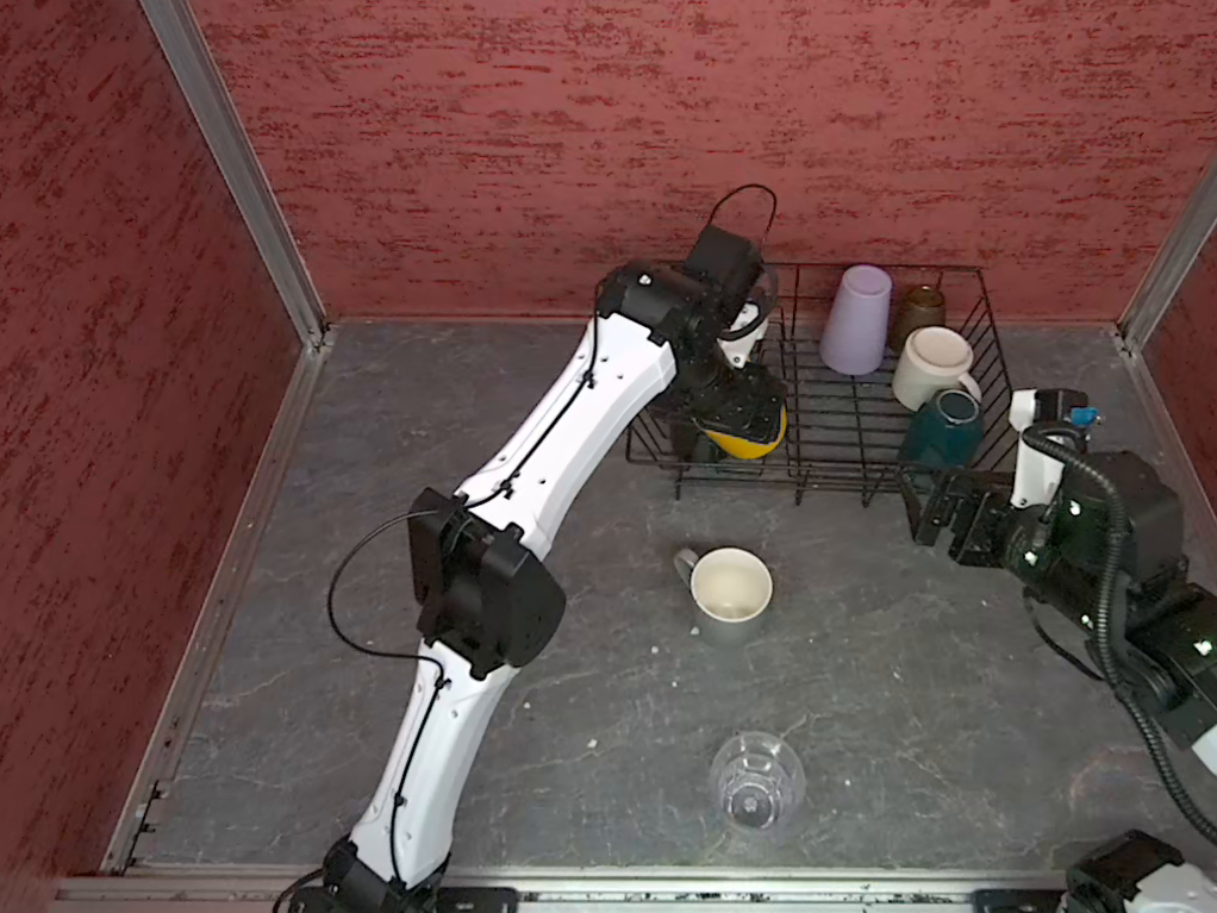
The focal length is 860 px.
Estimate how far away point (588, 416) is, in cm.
60.0
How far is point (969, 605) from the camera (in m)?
0.972
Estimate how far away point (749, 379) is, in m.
0.796
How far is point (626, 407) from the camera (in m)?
0.623
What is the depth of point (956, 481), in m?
0.647
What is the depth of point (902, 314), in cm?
115.4
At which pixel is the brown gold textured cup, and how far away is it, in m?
(924, 305), 1.129 m
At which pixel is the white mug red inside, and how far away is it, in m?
(935, 360), 1.066 m
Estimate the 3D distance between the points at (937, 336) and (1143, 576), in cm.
59.9
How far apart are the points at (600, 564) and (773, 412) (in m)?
0.325
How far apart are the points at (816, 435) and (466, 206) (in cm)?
54.1
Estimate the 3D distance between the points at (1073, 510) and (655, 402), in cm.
38.9
